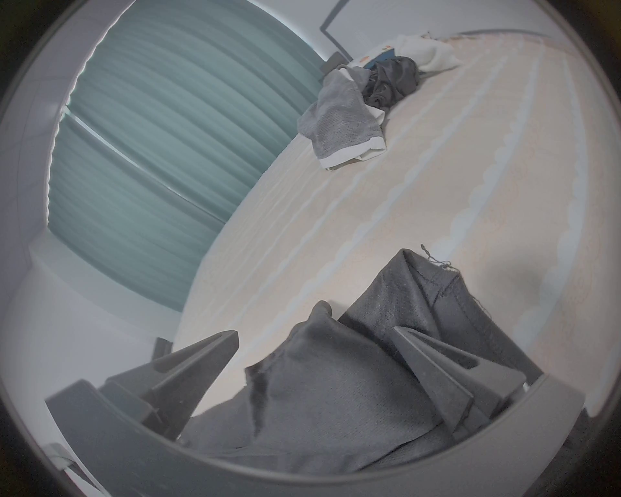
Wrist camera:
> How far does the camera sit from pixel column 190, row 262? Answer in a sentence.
The depth of pixel column 190, row 262 is 1656 millimetres.
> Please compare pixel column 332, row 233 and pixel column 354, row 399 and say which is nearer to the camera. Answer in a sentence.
Comparing pixel column 332, row 233 and pixel column 354, row 399, the smaller distance from the camera belongs to pixel column 354, row 399.
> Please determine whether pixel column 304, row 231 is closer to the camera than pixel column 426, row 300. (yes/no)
No
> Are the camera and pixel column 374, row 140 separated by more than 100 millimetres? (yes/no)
Yes
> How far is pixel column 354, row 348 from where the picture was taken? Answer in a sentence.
From where the picture was taken, pixel column 354, row 348 is about 99 millimetres away.
